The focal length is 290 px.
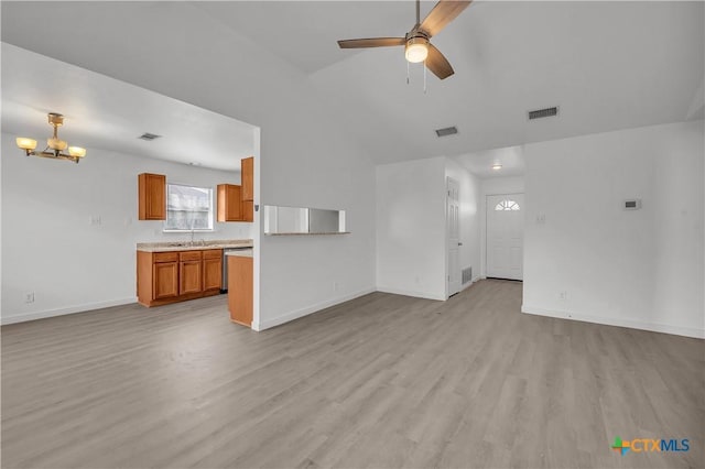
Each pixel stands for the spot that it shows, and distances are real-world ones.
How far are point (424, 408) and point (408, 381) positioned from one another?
1.27 feet

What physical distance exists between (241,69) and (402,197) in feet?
11.6

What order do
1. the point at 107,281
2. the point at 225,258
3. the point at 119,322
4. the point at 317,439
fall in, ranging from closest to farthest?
the point at 317,439 < the point at 119,322 < the point at 107,281 < the point at 225,258

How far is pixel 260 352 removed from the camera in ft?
10.0

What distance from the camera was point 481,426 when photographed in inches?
76.2

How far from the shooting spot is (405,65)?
11.6 ft

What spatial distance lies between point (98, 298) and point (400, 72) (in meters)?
5.69

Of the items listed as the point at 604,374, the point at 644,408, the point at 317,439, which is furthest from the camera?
the point at 604,374

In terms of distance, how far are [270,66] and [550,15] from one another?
292cm

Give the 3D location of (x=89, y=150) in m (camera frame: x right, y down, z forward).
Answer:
(-4.20, -1.35, 4.71)

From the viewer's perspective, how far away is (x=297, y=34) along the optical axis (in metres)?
3.11

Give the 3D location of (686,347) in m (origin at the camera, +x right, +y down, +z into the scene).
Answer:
(3.67, 1.24, 3.24)

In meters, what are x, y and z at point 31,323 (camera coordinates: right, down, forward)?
(-4.33, 1.20, 3.97)

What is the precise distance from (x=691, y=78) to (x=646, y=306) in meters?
2.68

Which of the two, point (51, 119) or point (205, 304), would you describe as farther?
point (205, 304)

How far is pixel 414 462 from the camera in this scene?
163 centimetres

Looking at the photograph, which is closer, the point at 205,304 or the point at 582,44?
the point at 582,44

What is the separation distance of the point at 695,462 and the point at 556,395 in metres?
0.73

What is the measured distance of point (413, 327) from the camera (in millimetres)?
3879

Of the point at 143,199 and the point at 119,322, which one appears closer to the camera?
the point at 119,322

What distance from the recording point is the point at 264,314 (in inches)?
148

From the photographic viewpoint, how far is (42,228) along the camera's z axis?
13.9ft

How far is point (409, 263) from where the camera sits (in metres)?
5.71
